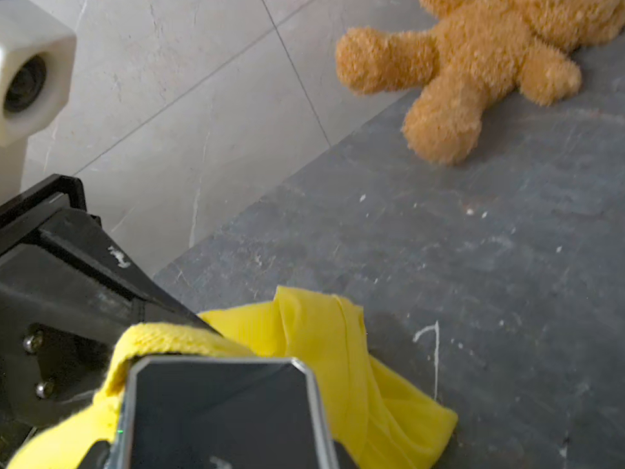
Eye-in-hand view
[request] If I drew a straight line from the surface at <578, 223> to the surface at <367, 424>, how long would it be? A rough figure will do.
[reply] Approximately 241 millimeters
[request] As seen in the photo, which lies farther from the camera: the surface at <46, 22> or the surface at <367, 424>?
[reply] The surface at <367, 424>
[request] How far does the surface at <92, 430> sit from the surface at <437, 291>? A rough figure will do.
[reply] Approximately 353 millimeters
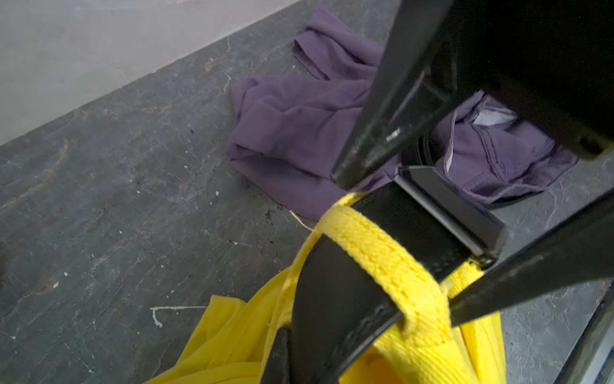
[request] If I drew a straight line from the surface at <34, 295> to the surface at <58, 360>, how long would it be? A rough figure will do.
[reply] Approximately 84 millimeters
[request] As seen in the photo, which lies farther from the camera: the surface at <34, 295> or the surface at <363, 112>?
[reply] The surface at <34, 295>
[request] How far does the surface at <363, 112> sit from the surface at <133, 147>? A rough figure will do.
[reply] Approximately 427 millimeters
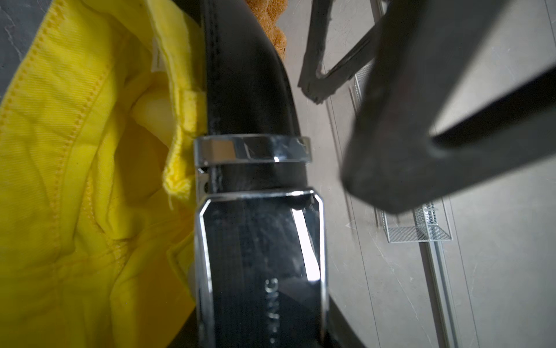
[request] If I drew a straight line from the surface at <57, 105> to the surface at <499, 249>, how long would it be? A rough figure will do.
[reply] Approximately 878 millimeters
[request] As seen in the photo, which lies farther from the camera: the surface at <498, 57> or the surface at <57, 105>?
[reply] The surface at <498, 57>
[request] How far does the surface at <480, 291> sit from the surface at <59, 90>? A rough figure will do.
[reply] Approximately 898 millimeters
